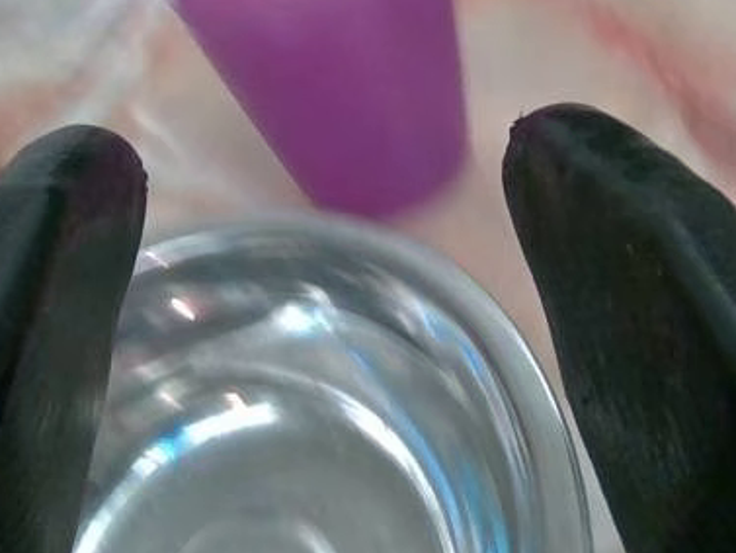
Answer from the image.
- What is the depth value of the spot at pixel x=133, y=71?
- 359 mm
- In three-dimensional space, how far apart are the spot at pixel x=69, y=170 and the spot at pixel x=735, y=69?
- 216 mm
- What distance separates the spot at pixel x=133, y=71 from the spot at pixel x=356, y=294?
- 221 mm
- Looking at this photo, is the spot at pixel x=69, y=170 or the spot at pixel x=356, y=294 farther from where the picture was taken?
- the spot at pixel x=356, y=294
